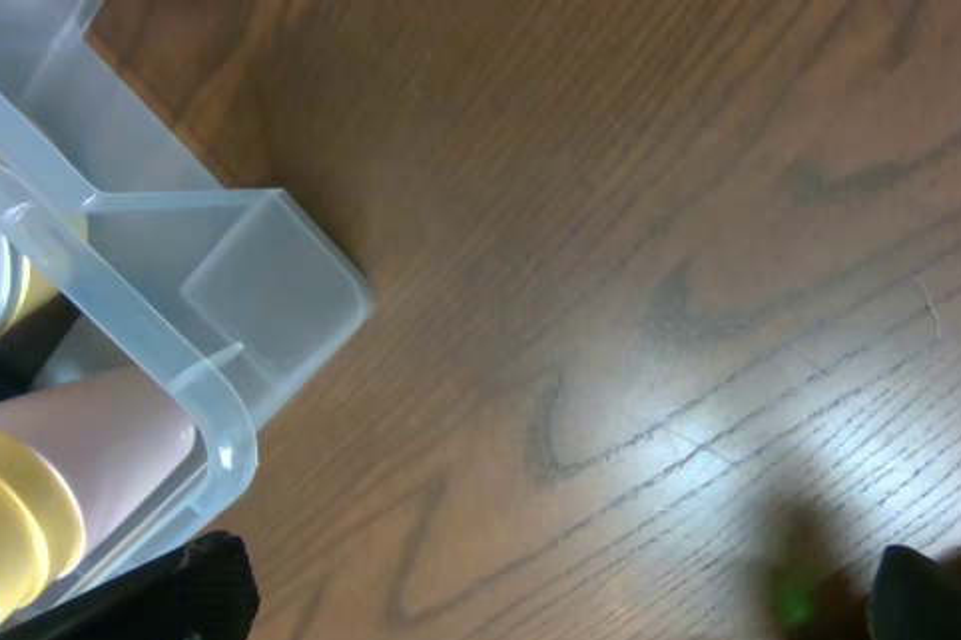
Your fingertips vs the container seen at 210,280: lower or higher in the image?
lower
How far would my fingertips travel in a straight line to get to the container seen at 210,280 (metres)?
0.273 metres
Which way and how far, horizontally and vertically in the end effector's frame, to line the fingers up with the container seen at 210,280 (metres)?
left by 0.163 metres; down by 0.022 metres
